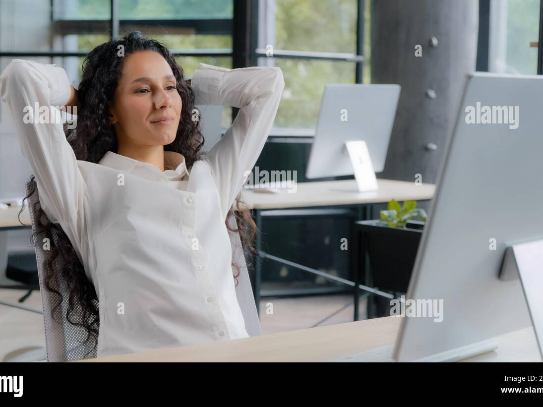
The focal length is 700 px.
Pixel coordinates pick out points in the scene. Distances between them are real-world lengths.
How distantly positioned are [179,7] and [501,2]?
6.60 feet

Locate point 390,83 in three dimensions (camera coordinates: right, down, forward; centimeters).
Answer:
(70, -71, 412)

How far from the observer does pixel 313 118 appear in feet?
15.1

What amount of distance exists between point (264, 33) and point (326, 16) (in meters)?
0.43

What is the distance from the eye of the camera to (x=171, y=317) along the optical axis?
138 cm

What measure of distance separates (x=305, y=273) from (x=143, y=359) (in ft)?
11.7

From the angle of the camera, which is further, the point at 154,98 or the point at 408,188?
the point at 408,188

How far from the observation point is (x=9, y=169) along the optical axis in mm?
3277

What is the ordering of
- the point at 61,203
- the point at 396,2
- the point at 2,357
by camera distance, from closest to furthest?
1. the point at 61,203
2. the point at 2,357
3. the point at 396,2

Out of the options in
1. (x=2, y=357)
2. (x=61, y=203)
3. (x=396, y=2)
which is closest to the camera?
(x=61, y=203)

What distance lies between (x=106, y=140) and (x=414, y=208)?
1.80 metres

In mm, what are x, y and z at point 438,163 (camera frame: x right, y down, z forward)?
(969, -230, 4068)

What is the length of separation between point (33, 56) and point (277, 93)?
10.6 feet

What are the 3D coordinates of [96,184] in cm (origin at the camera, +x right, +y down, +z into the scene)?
(-36, -4, 143)

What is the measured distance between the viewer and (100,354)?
4.49 feet

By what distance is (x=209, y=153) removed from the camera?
1677mm

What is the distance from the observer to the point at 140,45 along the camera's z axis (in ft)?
5.19

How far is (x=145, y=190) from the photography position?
1420mm

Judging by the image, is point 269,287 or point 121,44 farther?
point 269,287

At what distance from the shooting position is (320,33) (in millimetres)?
4450

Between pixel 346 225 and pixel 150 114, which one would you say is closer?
pixel 150 114
